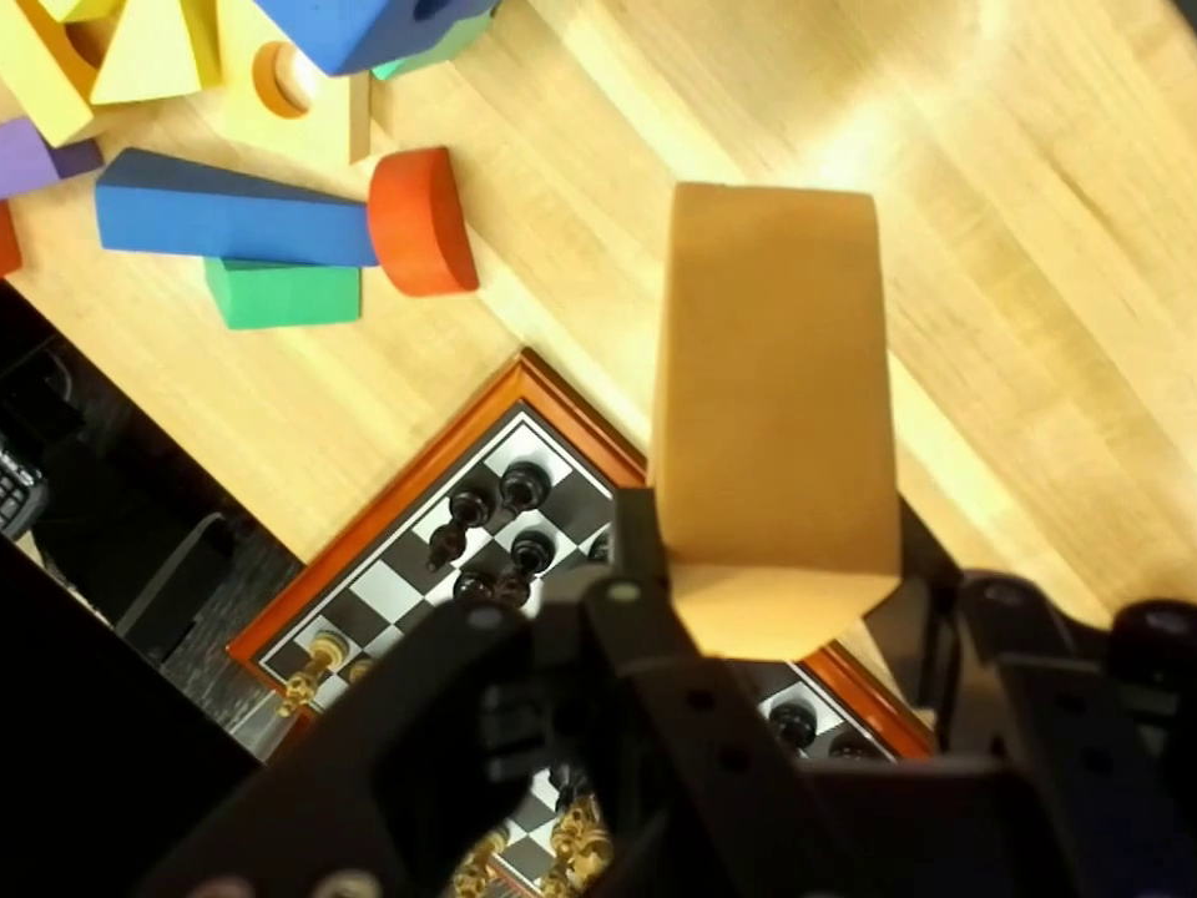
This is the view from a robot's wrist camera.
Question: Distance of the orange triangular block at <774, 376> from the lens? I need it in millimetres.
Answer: That's 157 mm.

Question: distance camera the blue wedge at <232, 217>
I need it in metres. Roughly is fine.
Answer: Roughly 0.49 m from the viewpoint.

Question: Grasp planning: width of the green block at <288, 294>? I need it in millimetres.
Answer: About 36 mm.

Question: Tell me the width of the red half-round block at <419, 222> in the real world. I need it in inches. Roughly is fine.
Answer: It's about 2 in across.

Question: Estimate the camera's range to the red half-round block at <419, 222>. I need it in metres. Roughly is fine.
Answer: Approximately 0.47 m.

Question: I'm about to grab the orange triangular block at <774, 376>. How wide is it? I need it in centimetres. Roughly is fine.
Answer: Just about 4 cm.

